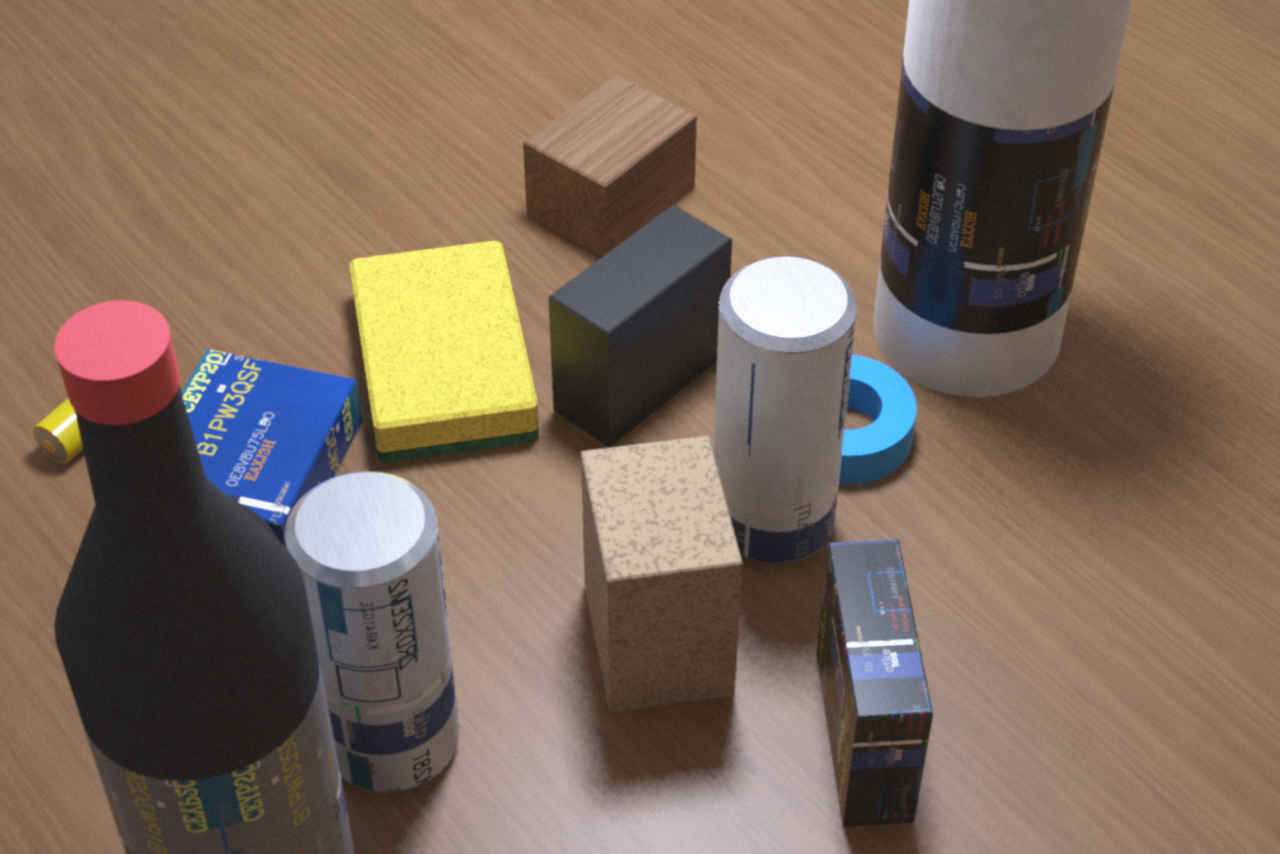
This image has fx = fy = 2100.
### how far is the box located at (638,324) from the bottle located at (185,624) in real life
339 mm

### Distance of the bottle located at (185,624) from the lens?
604 mm

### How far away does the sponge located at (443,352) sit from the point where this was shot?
943 mm

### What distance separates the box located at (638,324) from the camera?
901 mm

